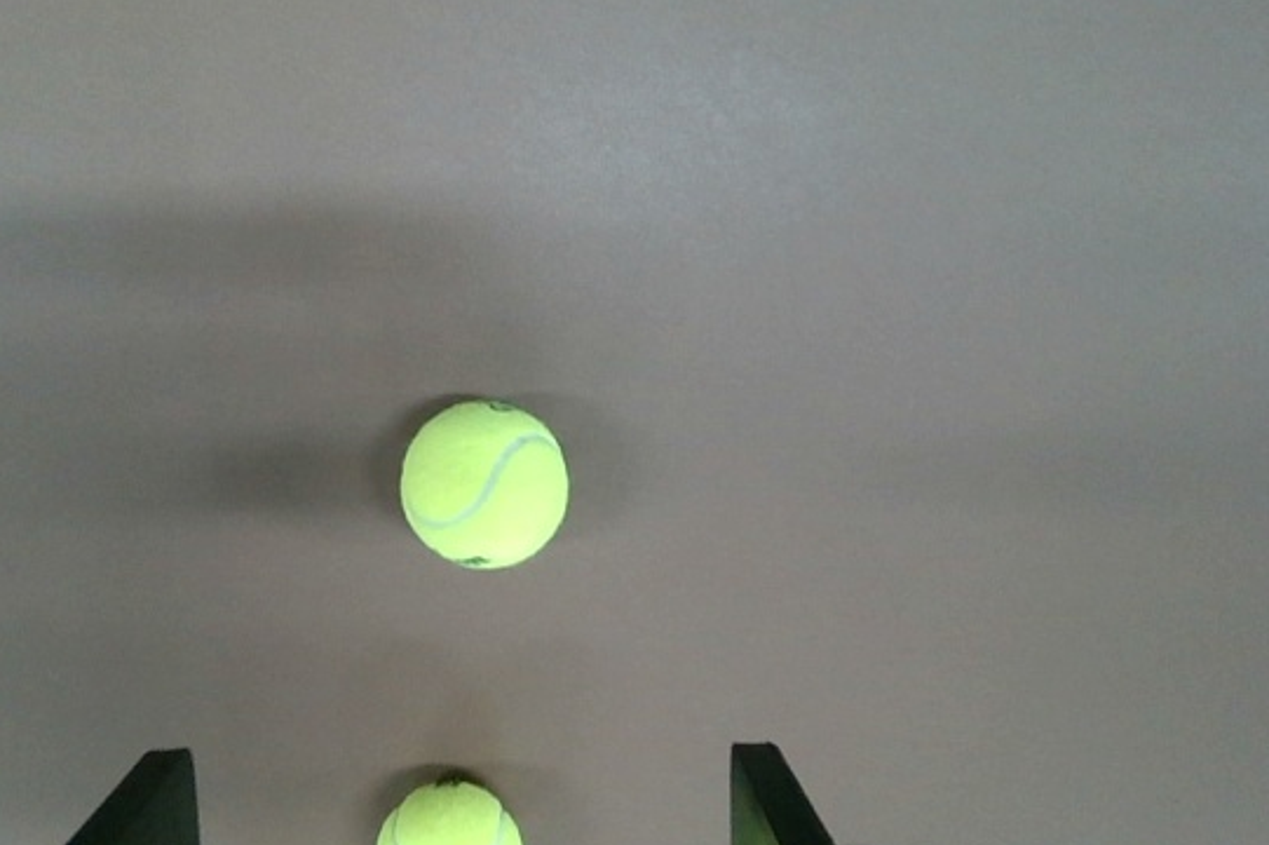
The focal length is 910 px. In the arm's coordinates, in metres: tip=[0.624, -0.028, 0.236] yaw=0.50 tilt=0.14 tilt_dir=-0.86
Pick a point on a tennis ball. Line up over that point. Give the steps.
Tennis ball: pixel (484, 487)
Spot straight below the gripper: (476, 459)
Error right in the image ~ 0.003 m
Error up in the image ~ -0.009 m
Image right, in the arm's axes = (cos(yaw), sin(yaw)) = (cos(0.50), sin(0.50)) = (0.878, 0.479)
Image up, in the arm's axes = (-sin(yaw), cos(yaw)) = (-0.479, 0.878)
Move = error right * image right + error up * image up = 0.003 * (0.878, 0.479) + (-0.009) * (-0.479, 0.878) = (0.007, -0.006) m
Target = tip + move = (0.624, -0.028) + (0.007, -0.006) = (0.631, -0.034) m
Distance to move = sqrt(0.007**2 + (-0.006)**2) = 0.009 m
Lined up before moving (within 0.02 m)? 0.009 < 0.02, so yes
